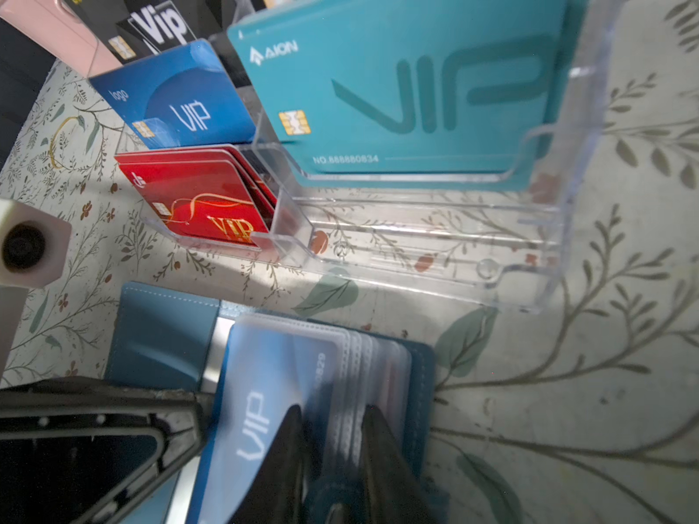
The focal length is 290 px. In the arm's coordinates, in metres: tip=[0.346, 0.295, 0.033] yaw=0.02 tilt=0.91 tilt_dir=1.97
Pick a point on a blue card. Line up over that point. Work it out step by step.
Blue card: pixel (244, 385)
Spot straight below the gripper: (332, 423)
Error right in the image ≈ -0.037 m
Error up in the image ≈ 0.010 m
Image right, in the arm's axes = (cos(yaw), sin(yaw)) = (cos(0.02), sin(0.02)) = (1.000, 0.020)
Image up, in the arm's axes = (-sin(yaw), cos(yaw)) = (-0.020, 1.000)
Move = error right × image right + error up × image up = -0.037 × (1.000, 0.020) + 0.010 × (-0.020, 1.000) = (-0.037, 0.009) m
Target = tip + move = (0.346, 0.295) + (-0.037, 0.009) = (0.309, 0.304) m
Distance to move = √((-0.037)² + 0.009²) = 0.038 m
Lined up to begin with (within 0.02 m)? 0.038 ≥ 0.02, so no
